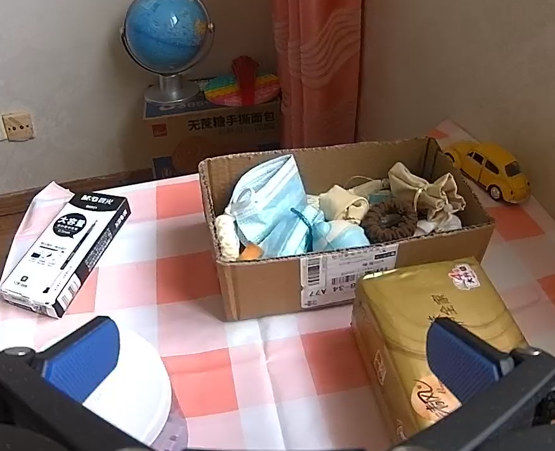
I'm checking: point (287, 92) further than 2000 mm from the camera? No.
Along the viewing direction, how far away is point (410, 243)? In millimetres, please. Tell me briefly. Estimated at 345 mm.
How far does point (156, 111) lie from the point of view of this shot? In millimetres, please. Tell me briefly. I'd estimate 1089 mm.
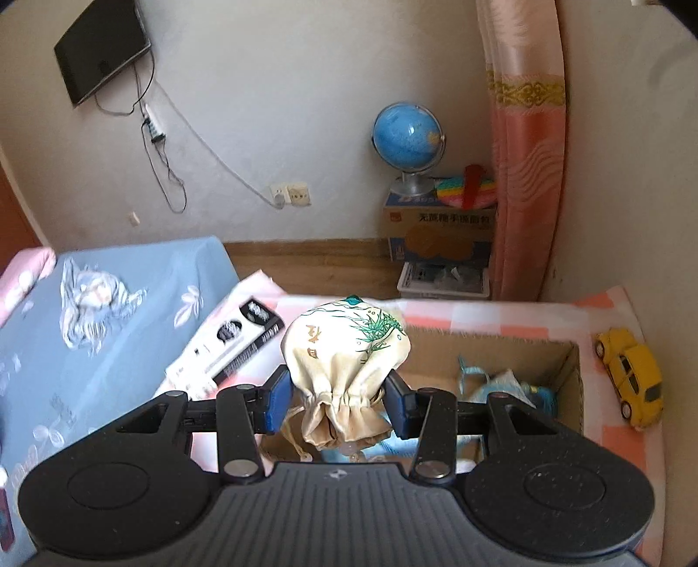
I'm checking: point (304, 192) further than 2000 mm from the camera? No.
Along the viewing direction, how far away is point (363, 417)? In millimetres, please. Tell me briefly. Estimated at 115 mm.
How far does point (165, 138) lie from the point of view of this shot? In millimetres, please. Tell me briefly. I'd estimate 1202 mm.
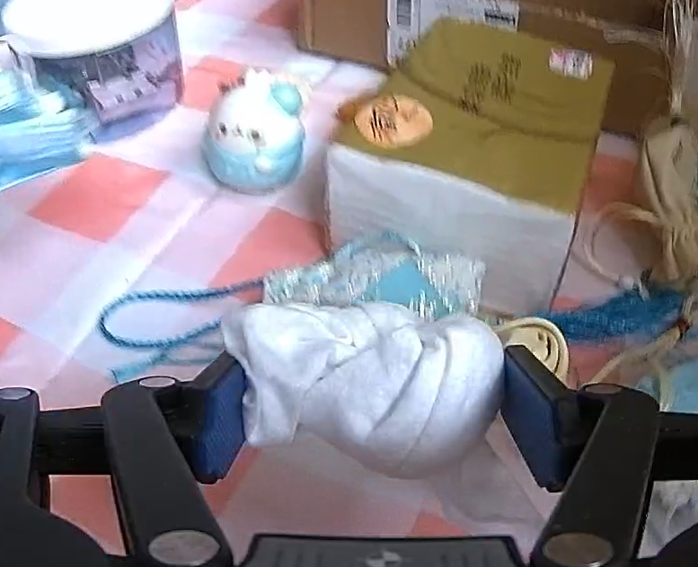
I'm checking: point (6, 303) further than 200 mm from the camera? Yes.
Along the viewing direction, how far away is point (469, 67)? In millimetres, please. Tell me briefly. Estimated at 282 mm.
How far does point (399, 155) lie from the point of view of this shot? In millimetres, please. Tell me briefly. I'd estimate 239 mm.
